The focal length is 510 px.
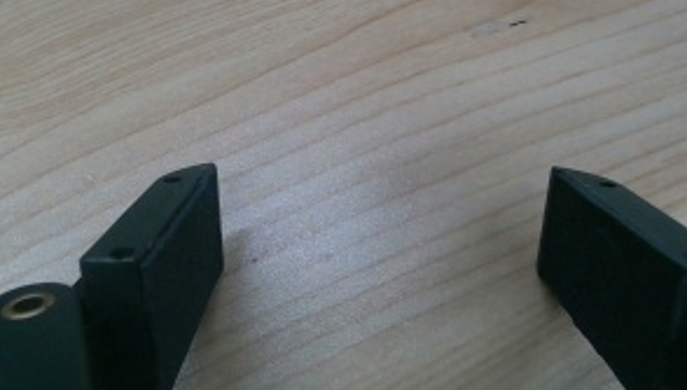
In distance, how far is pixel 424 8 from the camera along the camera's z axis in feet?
0.464

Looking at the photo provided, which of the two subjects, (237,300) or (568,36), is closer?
(237,300)

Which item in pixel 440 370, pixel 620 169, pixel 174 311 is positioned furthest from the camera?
pixel 620 169

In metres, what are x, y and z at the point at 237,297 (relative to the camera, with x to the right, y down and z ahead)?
(-0.022, 0.021, 0.103)

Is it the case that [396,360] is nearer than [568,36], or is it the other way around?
[396,360]

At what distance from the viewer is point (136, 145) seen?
0.118 metres

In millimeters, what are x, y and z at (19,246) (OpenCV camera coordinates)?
(-69, 11, 106)

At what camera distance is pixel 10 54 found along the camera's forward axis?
13.0 cm

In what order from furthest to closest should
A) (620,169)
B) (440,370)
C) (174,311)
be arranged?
(620,169), (440,370), (174,311)

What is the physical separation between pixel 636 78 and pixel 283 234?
0.100 m

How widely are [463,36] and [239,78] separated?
0.202 feet

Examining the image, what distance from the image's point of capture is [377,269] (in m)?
0.106

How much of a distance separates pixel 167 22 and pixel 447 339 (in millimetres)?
109

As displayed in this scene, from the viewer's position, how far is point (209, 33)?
5.32 inches

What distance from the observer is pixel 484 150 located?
4.74 inches

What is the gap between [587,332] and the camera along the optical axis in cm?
8.1

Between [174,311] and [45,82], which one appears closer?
[174,311]

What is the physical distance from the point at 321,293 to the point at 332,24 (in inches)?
2.95

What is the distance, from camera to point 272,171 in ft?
0.382

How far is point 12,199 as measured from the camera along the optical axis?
0.111 m

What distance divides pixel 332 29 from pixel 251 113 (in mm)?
35

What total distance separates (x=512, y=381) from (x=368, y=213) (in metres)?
0.043

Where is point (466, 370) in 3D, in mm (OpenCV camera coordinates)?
(23, 33, 98)
